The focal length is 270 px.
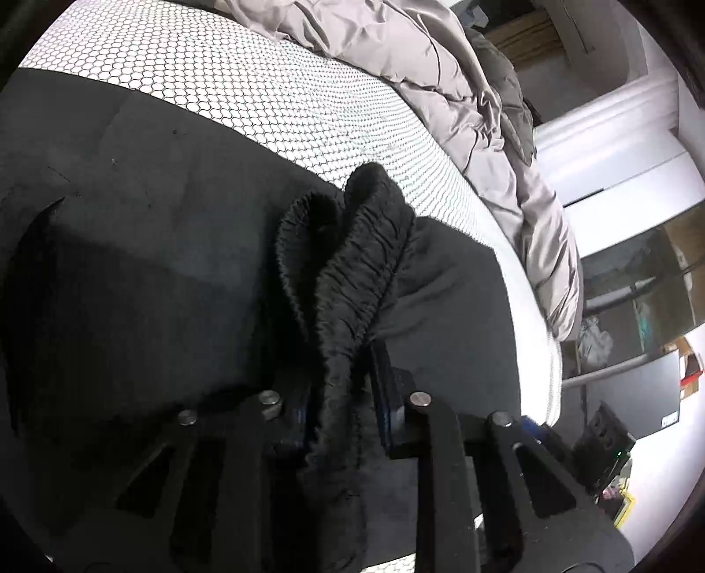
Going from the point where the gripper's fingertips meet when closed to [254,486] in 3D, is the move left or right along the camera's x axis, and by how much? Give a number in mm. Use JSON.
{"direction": "left", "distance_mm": 20}

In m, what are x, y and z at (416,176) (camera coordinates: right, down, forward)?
(0.103, -0.156, 0.366)

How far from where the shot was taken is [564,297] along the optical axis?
2.512 ft

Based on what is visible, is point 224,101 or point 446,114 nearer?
point 224,101

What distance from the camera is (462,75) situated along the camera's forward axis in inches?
18.03

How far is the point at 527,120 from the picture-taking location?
571 millimetres

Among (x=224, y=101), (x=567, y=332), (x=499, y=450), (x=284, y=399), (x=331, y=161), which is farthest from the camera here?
(x=567, y=332)

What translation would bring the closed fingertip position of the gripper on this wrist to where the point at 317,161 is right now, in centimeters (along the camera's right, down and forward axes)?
(-2.4, -14.1, 9.3)

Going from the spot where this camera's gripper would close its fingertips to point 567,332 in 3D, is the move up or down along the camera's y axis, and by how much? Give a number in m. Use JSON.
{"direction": "down", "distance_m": 0.168}

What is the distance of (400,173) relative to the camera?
0.329 metres

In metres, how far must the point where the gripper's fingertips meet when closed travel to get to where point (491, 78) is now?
0.832

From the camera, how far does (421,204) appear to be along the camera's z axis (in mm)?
336

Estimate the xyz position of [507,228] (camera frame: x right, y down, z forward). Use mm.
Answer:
(486, -165, 705)

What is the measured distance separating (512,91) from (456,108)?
0.261m

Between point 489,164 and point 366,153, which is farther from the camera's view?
point 489,164

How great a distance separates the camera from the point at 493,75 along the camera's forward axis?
51.9 centimetres

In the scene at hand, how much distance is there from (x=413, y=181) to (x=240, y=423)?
35.9 cm

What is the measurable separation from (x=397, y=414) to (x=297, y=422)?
0.029m

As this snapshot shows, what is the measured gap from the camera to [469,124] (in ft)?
1.763

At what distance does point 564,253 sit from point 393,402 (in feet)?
3.105

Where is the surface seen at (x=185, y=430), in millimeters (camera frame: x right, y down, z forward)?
(-47, 43, 61)

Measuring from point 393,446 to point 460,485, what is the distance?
0.077 ft

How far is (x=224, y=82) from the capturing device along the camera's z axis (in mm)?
173

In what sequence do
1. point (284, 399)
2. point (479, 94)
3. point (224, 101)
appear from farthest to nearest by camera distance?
point (479, 94) → point (224, 101) → point (284, 399)

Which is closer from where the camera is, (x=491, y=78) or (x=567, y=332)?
(x=491, y=78)

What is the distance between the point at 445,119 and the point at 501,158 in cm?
23.0

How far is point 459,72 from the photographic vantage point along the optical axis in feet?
1.472
